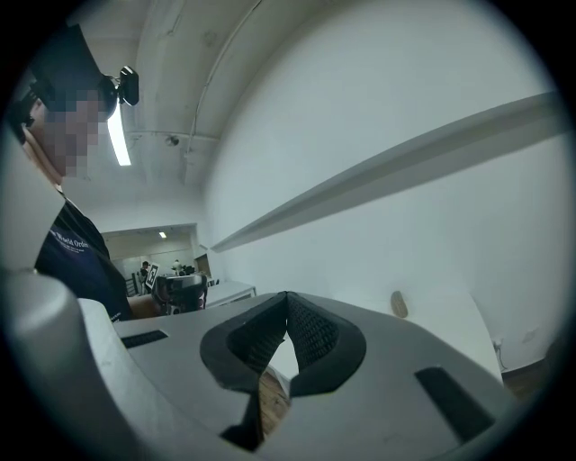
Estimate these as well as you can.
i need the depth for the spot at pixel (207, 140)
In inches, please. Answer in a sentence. Along the camera's viewing axis, the spot at pixel (207, 140) is 74.0 in out.
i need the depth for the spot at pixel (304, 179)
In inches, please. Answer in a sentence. Along the camera's viewing axis, the spot at pixel (304, 179) is 32.5 in out.
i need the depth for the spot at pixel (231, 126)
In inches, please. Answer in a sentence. Along the camera's viewing axis, the spot at pixel (231, 126) is 63.0 in out.
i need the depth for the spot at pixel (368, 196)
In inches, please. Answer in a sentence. Along the camera's viewing axis, the spot at pixel (368, 196) is 28.7 in out.
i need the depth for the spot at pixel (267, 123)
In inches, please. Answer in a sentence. Along the camera's viewing axis, the spot at pixel (267, 123) is 40.5 in out.
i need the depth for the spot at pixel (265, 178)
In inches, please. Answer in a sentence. Along the camera's viewing axis, the spot at pixel (265, 178) is 44.2 in out.
